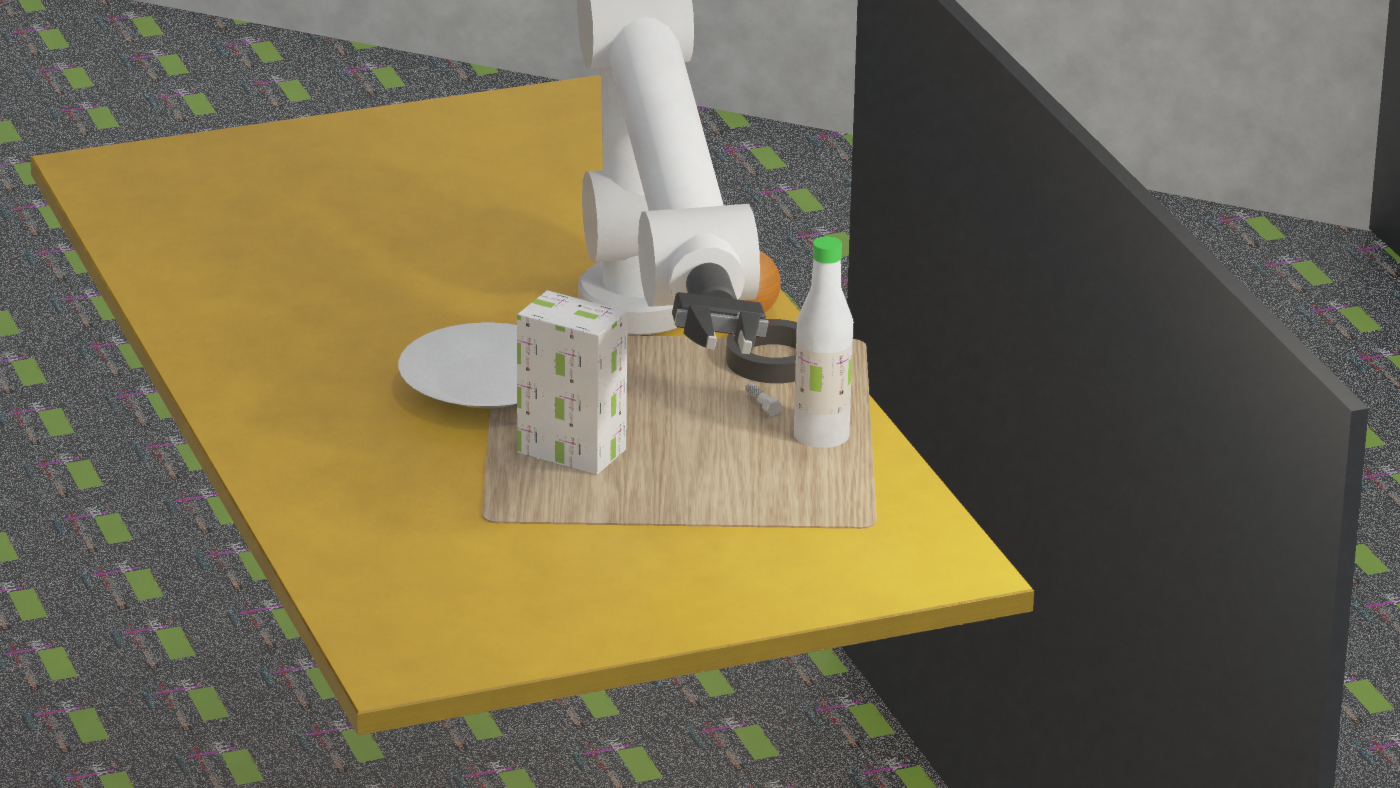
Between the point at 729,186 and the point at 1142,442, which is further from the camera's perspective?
the point at 729,186

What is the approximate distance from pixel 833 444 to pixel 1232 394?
0.44 m

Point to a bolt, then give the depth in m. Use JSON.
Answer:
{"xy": [767, 401], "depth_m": 5.449}

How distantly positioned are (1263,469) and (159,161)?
1426 mm

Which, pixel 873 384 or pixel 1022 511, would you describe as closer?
pixel 1022 511

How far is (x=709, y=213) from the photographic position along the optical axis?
17.436ft

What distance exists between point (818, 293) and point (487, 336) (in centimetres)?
44.0

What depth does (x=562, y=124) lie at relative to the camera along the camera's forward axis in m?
6.10

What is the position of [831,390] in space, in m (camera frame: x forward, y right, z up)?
(5.364, 0.140, 0.004)

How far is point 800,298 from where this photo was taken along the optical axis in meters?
7.64

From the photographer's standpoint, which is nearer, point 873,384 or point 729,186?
point 873,384

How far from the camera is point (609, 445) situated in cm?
534.5

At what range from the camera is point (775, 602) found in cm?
511.6

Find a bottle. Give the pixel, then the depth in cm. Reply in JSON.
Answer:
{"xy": [824, 354], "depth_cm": 534.2}

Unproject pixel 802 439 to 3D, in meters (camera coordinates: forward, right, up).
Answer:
(5.401, 0.110, -0.049)

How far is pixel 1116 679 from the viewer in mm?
5874

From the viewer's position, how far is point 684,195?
533.9cm

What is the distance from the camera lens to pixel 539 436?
535.1 centimetres

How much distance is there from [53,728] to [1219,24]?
2.31 metres
